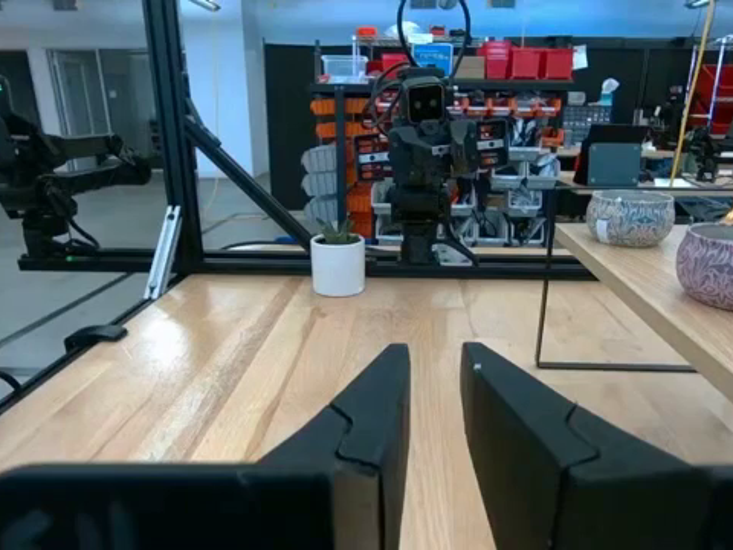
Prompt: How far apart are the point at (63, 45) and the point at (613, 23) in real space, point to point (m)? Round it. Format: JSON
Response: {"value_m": 4.50}

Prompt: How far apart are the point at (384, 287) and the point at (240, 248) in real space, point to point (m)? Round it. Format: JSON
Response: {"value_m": 0.31}

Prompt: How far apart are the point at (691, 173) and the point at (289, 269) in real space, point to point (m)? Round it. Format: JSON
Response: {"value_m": 2.42}

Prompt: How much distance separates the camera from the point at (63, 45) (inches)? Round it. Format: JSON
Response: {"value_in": 165}

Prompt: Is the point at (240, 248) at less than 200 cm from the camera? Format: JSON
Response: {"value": true}

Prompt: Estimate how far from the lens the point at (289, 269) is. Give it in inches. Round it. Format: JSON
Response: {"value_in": 30}

